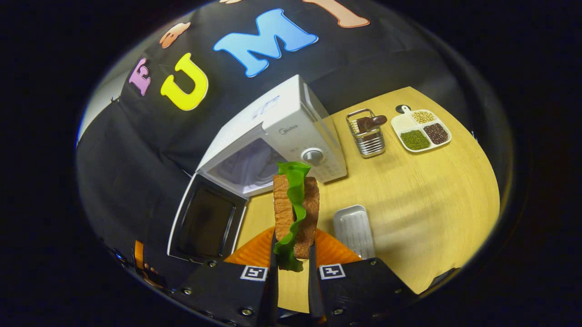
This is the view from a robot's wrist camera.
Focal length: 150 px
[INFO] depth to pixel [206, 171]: 39.7 cm
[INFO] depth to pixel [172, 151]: 68.0 cm
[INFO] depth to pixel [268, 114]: 26.5 cm
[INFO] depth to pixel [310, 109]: 26.0 cm
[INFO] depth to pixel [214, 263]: 6.2 cm
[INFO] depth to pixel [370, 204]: 28.7 cm
